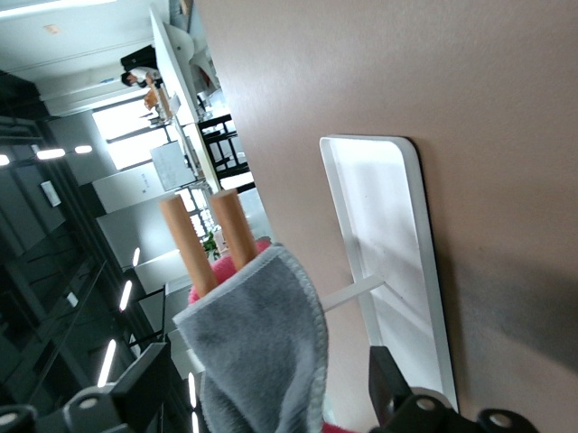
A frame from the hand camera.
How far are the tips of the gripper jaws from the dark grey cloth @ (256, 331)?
approx 0.9 inches
